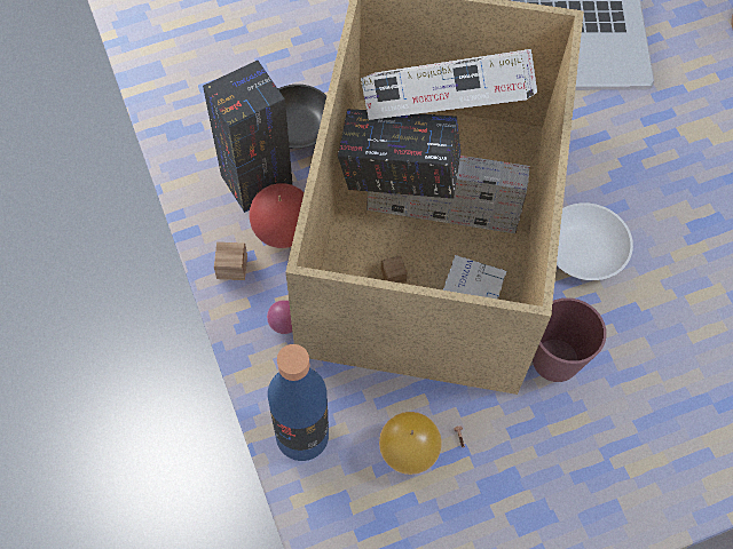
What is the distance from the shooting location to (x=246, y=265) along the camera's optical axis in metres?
1.273

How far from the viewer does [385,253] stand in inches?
50.41

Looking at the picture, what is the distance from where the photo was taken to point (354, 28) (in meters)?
1.194

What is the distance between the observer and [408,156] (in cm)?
113.5

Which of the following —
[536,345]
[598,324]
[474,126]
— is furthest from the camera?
[474,126]

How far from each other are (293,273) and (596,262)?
433mm

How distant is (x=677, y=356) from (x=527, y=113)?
1.179ft

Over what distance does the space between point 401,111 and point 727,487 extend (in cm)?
54.7

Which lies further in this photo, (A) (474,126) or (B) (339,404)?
(A) (474,126)

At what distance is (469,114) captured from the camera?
1.371 meters

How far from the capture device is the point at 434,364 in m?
1.168

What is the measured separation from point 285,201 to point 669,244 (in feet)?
1.555

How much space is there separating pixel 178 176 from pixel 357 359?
34.6 centimetres

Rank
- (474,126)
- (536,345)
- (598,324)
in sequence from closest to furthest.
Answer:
(536,345), (598,324), (474,126)

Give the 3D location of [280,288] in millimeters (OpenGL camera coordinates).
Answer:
(-104, -17, -1260)

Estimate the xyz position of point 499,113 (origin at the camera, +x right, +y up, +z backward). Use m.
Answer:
(0.172, 0.208, -1.357)

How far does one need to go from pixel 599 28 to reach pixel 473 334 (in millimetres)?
569

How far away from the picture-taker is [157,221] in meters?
2.290

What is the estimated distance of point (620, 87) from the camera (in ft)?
4.566

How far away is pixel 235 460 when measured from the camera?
2.054m

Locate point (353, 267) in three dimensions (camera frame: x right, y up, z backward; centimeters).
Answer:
(-1.6, 0.9, -127.1)
